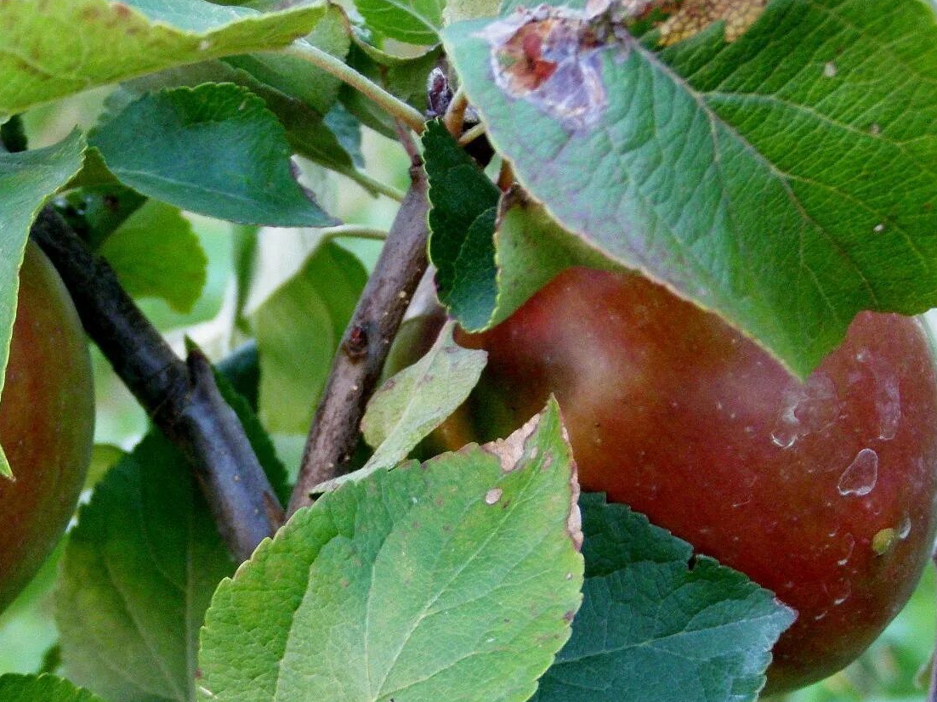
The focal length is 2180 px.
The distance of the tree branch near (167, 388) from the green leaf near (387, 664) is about 7.9 cm.
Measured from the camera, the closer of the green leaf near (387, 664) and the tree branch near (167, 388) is the green leaf.
